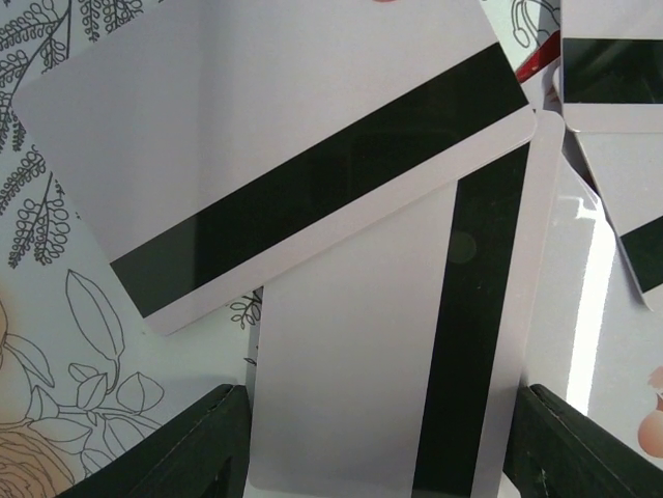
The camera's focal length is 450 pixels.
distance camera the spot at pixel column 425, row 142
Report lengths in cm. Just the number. 8.3
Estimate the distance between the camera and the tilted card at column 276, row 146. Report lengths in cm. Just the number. 8.6
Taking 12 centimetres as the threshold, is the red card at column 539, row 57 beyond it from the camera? No
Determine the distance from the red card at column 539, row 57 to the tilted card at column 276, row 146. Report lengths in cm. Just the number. 5.6
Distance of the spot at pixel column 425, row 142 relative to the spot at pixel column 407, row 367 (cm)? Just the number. 4.5
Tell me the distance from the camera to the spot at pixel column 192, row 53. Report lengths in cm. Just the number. 8.6
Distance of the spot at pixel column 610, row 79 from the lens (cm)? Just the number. 8.4
